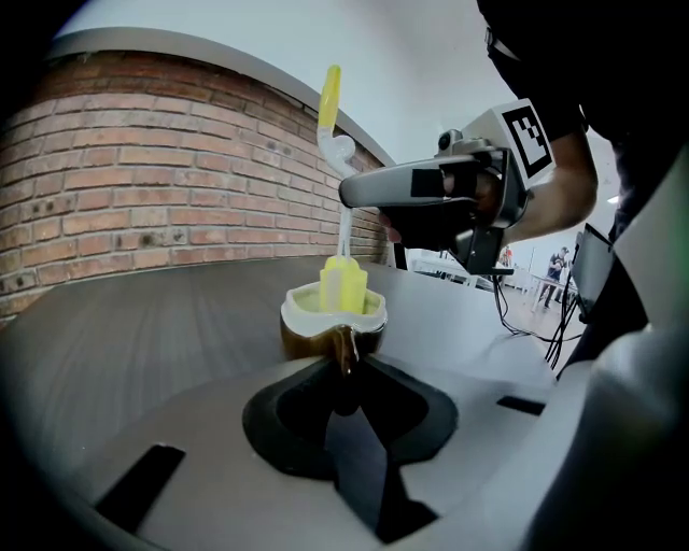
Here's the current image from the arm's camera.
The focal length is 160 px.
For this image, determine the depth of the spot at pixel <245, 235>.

50.4 cm.

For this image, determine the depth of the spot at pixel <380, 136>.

74.5 cm.

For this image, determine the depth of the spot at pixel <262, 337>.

17.0 cm.

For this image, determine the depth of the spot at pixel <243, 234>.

49.8 cm.

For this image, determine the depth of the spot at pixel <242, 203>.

46.8 cm.

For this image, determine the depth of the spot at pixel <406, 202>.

10.4 cm.

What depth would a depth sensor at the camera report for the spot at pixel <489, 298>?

40.5 cm.

